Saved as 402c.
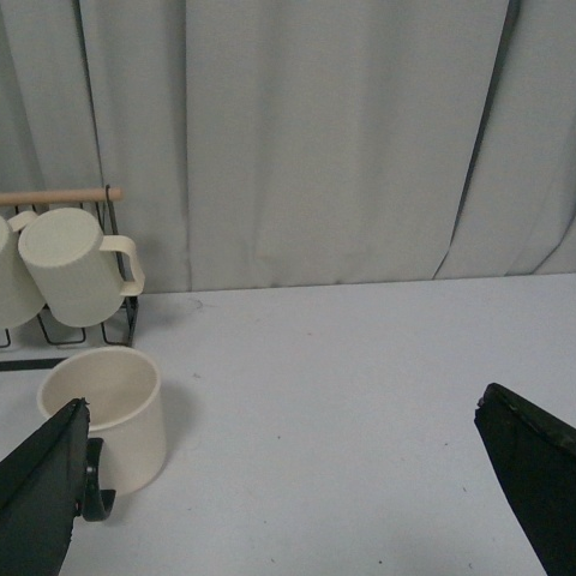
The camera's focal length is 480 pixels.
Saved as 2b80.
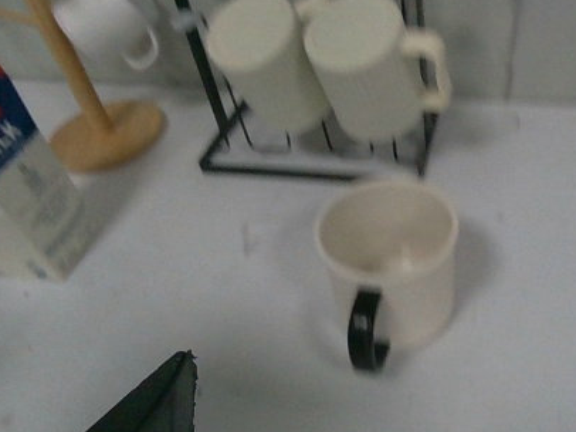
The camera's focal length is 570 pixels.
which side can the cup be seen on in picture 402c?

Left

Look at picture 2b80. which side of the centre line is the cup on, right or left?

Right

